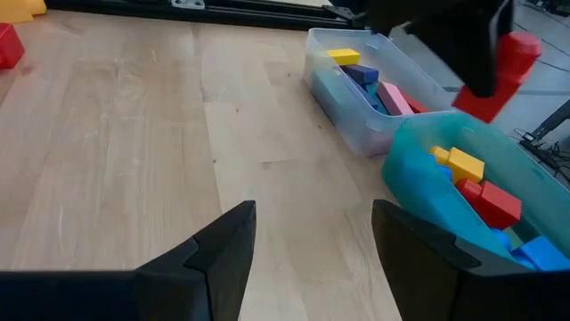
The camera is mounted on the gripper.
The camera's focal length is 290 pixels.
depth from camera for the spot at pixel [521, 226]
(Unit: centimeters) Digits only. 29.6
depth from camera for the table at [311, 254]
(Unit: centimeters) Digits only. 24.0
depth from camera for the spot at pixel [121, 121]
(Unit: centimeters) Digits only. 29.2
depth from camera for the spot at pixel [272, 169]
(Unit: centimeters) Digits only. 29.2
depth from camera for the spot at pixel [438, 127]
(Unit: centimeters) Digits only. 31.9
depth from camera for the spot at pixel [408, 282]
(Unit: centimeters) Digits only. 8.1
